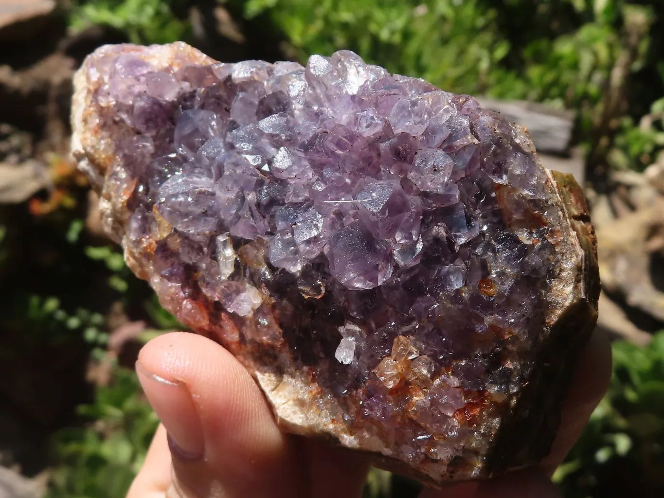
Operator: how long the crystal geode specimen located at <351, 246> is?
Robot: The length of the crystal geode specimen located at <351, 246> is about 8.6 cm.
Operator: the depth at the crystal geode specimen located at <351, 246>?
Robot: In this image, the depth of the crystal geode specimen located at <351, 246> is roughly 12.7 cm.
